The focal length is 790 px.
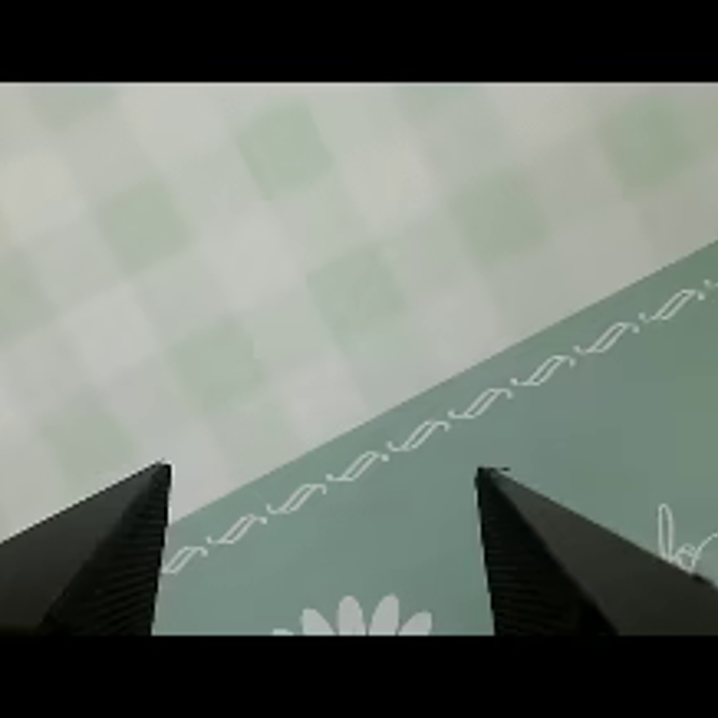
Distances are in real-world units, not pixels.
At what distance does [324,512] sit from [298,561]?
1.14 inches

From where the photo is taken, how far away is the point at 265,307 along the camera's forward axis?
0.39 m

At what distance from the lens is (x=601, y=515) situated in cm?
40.0

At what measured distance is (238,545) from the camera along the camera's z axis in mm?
397

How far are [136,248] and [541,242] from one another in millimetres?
196

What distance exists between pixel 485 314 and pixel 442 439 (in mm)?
65

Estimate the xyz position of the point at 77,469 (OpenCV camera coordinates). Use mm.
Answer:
(-141, 55, 392)

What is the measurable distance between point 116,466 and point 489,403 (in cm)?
18.8

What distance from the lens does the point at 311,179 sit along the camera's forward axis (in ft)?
1.25

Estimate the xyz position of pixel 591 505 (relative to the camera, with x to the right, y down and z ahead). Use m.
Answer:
(0.116, 0.074, 0.399)

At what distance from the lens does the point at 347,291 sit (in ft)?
1.27

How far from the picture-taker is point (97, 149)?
37.6 cm

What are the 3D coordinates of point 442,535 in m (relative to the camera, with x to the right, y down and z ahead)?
(0.042, 0.089, 0.399)

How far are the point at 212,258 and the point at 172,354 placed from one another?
51mm

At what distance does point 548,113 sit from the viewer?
0.38 metres

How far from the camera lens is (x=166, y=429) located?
391 millimetres

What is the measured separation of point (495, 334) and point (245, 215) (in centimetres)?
13.5

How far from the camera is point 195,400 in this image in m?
0.39
